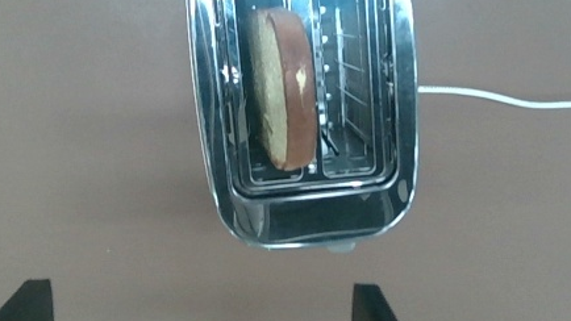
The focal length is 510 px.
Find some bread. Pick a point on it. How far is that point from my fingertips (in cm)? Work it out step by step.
Where the fingertips would meet: at (208, 295), depth ≈ 16.4 cm
Bread: at (280, 51), depth ≈ 30.1 cm
Forward = object depth - fingertip depth = 30.1 - 16.4 = 13.7 cm
Right of the fingertips ≈ 3.4 cm
Down from the fingertips ≈ -9.4 cm
Straight-line distance = √(forward² + right² + down²) = √(13.7² + 3.4² + (-9.4)²) = 17.0 cm
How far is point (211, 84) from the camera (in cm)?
35.6
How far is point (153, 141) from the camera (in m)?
0.548
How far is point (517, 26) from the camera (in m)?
0.527
